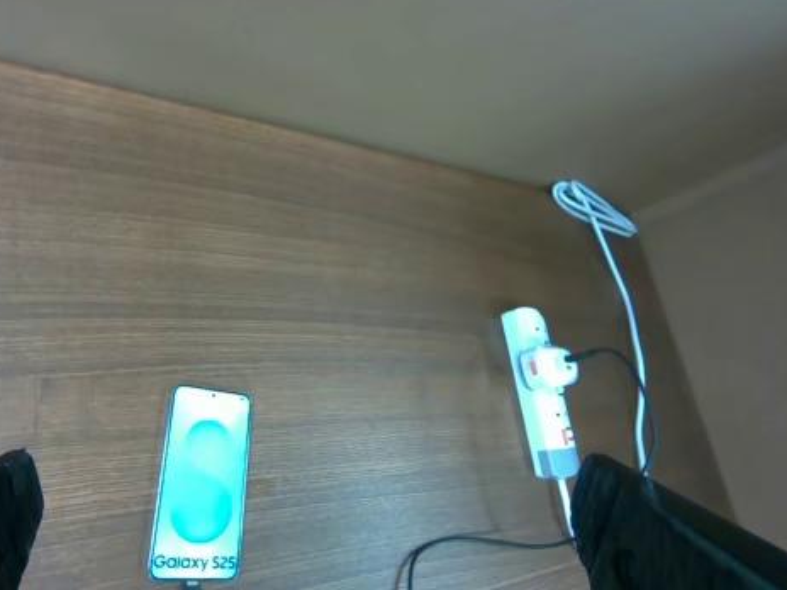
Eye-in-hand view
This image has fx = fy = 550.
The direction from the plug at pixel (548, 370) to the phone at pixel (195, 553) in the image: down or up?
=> down
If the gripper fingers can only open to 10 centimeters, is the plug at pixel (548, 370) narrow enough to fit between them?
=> yes
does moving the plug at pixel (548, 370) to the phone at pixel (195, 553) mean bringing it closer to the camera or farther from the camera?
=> closer
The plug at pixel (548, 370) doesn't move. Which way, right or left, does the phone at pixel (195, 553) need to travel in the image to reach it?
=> right
